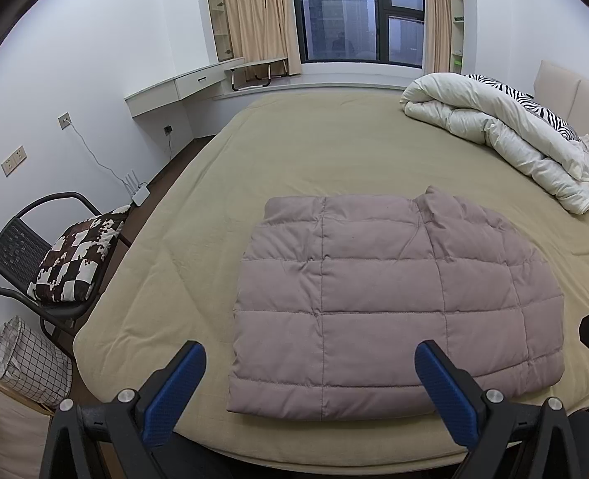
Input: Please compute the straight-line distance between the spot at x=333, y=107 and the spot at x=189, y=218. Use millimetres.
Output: Roughly 929 millimetres.
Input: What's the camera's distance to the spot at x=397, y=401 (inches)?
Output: About 7.9 inches from the camera.
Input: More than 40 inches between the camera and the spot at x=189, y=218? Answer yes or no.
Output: no
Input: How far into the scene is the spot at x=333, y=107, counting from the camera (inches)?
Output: Roughly 44.1 inches from the viewpoint.
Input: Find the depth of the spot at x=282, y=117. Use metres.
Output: Looks like 1.056 metres.
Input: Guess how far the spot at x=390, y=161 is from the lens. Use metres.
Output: The camera is 0.668 metres from the spot at x=390, y=161.
